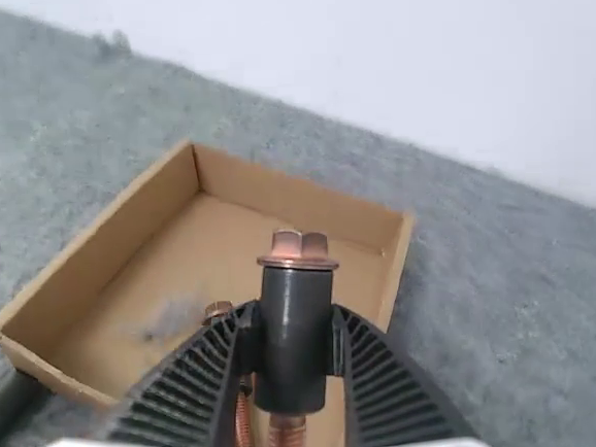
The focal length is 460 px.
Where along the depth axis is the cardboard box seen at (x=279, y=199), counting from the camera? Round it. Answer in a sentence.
From the look of it, the cardboard box seen at (x=279, y=199) is 29 cm from the camera.
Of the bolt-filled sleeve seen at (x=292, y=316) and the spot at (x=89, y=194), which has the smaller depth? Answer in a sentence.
Of the bolt-filled sleeve seen at (x=292, y=316) and the spot at (x=89, y=194), the camera is closer to the bolt-filled sleeve seen at (x=292, y=316).
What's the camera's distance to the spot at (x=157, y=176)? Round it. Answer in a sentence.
In this image, the depth of the spot at (x=157, y=176) is roughly 27 cm.
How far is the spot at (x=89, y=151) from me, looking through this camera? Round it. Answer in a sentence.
The spot at (x=89, y=151) appears at a camera distance of 34 cm.
